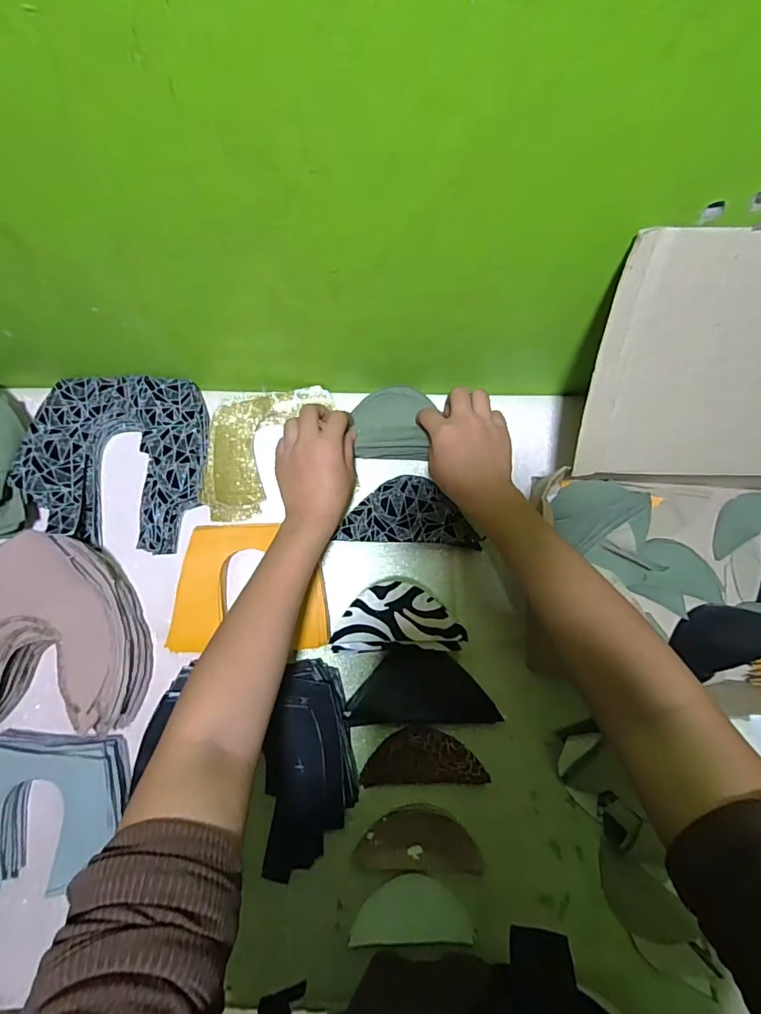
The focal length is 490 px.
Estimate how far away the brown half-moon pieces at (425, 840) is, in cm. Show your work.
Opposite edges: (352, 853), (482, 857)
Physical span ≈ 12.5 cm
Span in pixels = sqrt((482 - 352)^2 + (857 - 853)^2) = 130 px
Distance from the camera = focal length * physical span / span in pixels = 490 * 12.5 / 130 = 47.1 cm
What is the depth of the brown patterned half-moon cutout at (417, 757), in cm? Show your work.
Opposite edges: (359, 776), (488, 773)
Physical span ≈ 12.7 cm
Span in pixels = sqrt((488 - 359)^2 + (776 - 773)^2) = 129 px
Distance from the camera = focal length * physical span / span in pixels = 490 * 12.7 / 129 = 48.2 cm
